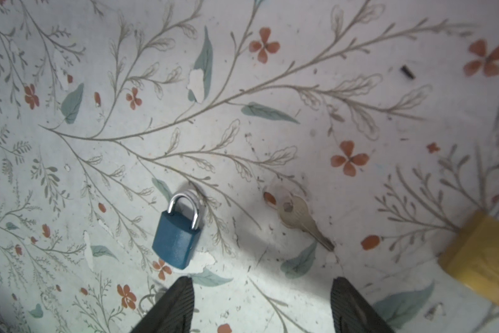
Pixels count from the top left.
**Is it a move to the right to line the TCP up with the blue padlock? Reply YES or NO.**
NO

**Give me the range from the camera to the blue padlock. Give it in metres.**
0.119 metres

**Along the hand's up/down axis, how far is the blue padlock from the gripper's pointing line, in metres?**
0.004 metres up

